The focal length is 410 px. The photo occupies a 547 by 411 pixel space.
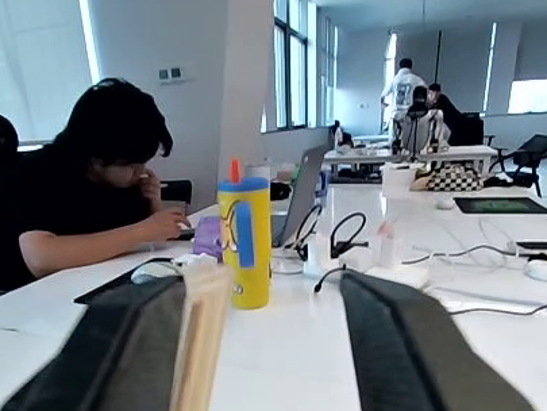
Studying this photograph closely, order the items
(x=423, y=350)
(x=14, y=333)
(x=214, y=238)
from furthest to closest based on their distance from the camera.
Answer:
(x=214, y=238)
(x=14, y=333)
(x=423, y=350)

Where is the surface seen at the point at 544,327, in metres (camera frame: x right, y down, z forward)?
(0.377, 0.171, 0.576)

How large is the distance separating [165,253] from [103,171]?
285 mm

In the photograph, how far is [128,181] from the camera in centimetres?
113.3

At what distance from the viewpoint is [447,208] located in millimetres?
1378

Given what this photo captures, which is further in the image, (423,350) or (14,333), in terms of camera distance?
(14,333)

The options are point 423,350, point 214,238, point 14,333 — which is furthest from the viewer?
point 214,238

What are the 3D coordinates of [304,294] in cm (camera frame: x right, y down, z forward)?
(5.6, 15.9, 72.7)

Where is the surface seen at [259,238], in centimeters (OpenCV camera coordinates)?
(-2.1, 5.2, 64.4)

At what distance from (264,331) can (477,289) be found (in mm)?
386

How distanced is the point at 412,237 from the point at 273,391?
2.400 feet

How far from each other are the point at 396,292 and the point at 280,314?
0.590 m

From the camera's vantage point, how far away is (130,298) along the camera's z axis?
2.85 inches

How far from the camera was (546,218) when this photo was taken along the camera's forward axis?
3.948 ft

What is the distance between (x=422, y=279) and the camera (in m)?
0.728

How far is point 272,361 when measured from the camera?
0.498 metres

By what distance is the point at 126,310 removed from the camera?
0.068 metres

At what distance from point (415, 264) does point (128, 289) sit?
845 mm

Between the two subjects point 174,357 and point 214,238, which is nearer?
point 174,357

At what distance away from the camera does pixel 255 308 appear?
2.179 feet

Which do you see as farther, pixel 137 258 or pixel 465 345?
pixel 137 258

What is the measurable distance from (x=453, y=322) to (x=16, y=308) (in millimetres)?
809

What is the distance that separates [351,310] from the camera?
83 mm
